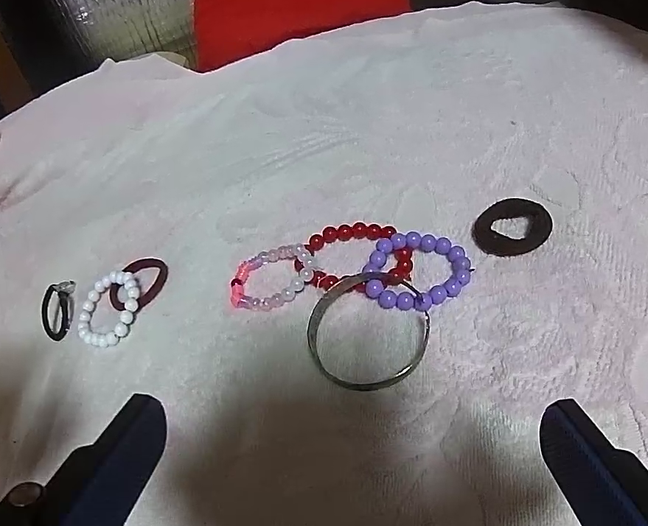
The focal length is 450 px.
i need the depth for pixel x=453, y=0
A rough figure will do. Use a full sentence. The estimated depth of pixel x=453, y=0 from the camera is 87 centimetres.
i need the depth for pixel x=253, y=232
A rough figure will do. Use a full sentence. The estimated depth of pixel x=253, y=232 from the camera is 32 centimetres.
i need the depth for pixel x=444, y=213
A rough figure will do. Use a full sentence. The estimated depth of pixel x=444, y=213 from the camera is 28 centimetres.
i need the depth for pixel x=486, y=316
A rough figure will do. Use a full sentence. The estimated depth of pixel x=486, y=316 from the camera is 22 centimetres.
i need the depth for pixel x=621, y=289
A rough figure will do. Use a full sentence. The estimated depth of pixel x=621, y=289 from the camera is 20 centimetres.
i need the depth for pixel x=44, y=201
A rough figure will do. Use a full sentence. The estimated depth of pixel x=44, y=201 from the camera is 53 centimetres.
